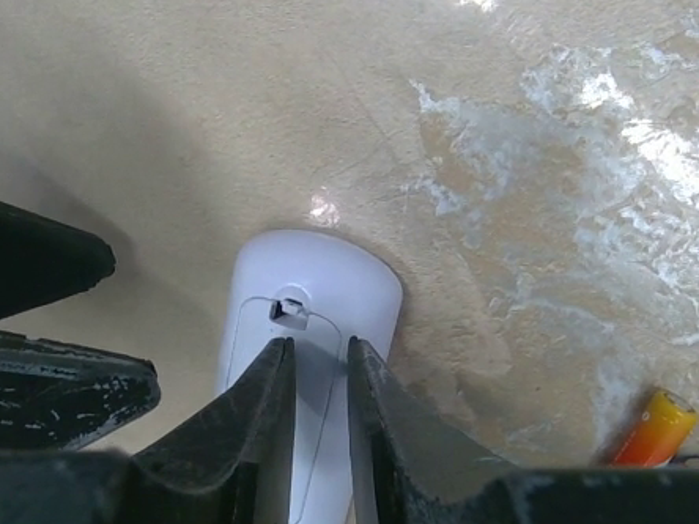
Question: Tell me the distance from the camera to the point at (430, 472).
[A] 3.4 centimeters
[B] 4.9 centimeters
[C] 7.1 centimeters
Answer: [C]

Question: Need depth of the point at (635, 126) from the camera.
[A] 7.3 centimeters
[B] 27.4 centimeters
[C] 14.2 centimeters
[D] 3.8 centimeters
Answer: [C]

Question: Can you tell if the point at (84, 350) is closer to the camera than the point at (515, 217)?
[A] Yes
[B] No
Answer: [A]

